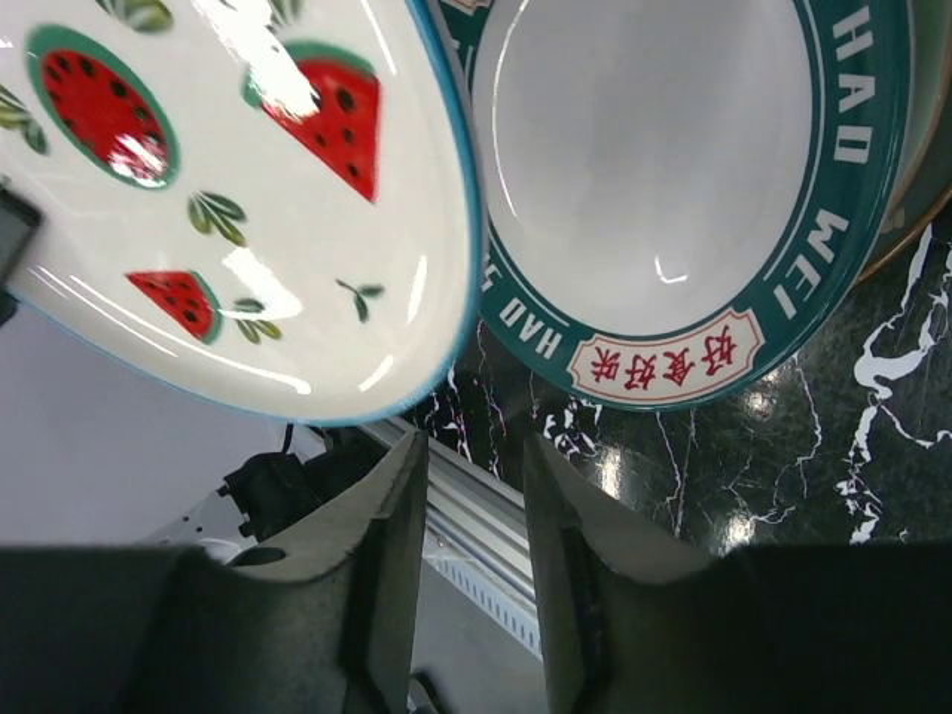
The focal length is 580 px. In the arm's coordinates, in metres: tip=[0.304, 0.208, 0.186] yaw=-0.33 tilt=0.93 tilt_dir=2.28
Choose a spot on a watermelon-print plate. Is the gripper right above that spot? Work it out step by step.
Watermelon-print plate: at (249, 174)
Where the gripper would land: (685, 337)
Gap right in the picture ≈ -0.048 m
Gap up in the picture ≈ 0.063 m
Picture right, in the arm's axes = (cos(yaw), sin(yaw)) = (cos(-0.33), sin(-0.33)) = (0.946, -0.324)
Picture up, in the arm's axes = (-sin(yaw), cos(yaw)) = (0.324, 0.946)
Move = gap right × picture right + gap up × picture up = -0.048 × (0.946, -0.324) + 0.063 × (0.324, 0.946) = (-0.025, 0.075) m
Target = tip + move = (0.304, 0.208) + (-0.025, 0.075) = (0.279, 0.283) m
Length of the move = √((-0.025)² + 0.075²) = 0.079 m
Lined up (within 0.02 m)? 0.079 ≥ 0.02, so no
